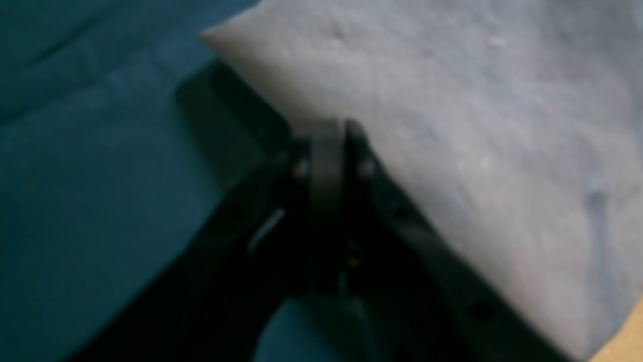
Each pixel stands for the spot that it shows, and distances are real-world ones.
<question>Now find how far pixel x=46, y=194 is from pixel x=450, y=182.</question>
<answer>Around 142 mm, point to point.</answer>
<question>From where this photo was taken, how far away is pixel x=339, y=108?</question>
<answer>The depth is 140 mm.</answer>
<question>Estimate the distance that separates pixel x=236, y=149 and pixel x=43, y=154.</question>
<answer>About 64 mm, straight-line.</answer>
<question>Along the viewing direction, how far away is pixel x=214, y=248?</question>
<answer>It's 73 mm away.</answer>
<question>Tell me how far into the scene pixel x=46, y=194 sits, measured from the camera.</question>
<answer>139 mm or so.</answer>
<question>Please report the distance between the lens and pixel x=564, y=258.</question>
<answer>That's 160 mm.</answer>
